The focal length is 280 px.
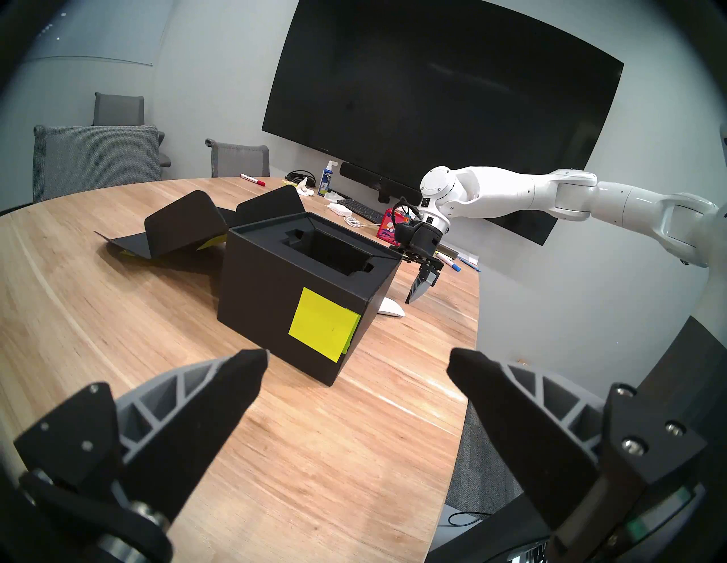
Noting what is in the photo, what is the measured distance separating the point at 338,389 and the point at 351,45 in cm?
160.3

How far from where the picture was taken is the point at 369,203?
157.6 cm

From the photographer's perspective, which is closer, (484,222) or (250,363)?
(250,363)

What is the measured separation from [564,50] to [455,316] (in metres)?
1.30

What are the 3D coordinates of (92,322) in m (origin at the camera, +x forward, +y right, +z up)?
(0.317, -0.371, -0.059)

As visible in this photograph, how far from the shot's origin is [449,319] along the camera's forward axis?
0.70 metres

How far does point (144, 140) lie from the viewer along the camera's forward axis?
0.81 m

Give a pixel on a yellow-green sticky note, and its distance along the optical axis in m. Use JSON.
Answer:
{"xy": [325, 328], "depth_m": 0.348}

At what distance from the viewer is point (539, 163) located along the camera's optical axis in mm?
1134

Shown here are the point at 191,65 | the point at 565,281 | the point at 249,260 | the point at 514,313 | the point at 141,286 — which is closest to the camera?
the point at 249,260

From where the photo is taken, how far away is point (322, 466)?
285mm

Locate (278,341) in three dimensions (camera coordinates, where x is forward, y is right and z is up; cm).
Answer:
(38.7, -11.7, -8.8)

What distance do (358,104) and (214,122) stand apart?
1121 millimetres

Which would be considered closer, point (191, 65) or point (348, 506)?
point (348, 506)

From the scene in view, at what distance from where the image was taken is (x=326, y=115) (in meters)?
1.41

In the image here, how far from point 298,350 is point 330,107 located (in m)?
1.43

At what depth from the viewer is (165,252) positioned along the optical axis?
0.42m

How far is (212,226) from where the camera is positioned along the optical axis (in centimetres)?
36.5
